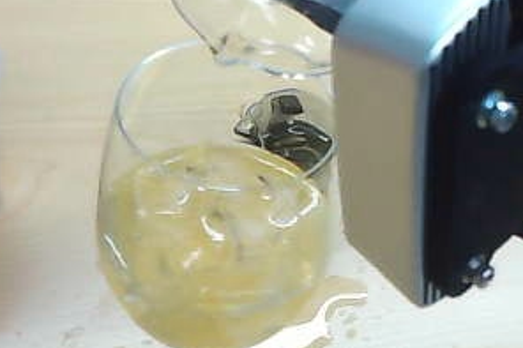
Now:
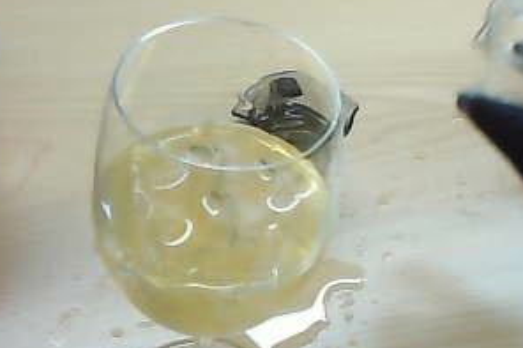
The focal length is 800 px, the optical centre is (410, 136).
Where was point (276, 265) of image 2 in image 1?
[277, 281]
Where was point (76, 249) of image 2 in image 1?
[79, 268]
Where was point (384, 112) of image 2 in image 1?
hidden
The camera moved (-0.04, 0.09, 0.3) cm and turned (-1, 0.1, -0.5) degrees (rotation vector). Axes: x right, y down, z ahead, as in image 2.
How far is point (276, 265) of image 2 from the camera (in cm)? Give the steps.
Match in image 1: (277, 281)
Lens distortion: small
Without the rotation = (277, 281) rotated by (1, -0.1, 0.5) degrees = (275, 265)
Disparity in x = 275 − 276 = -1 px, too small to triangulate
Estimated depth ≈ 25.2 cm
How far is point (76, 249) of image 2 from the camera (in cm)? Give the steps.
Match in image 1: (79, 268)
Lens distortion: small
Without the rotation = (79, 268) rotated by (1, -0.1, 0.5) degrees = (77, 251)
Disparity in y = 251 − 249 = 2 px, too small to triangulate
Estimated depth ≈ 41.1 cm
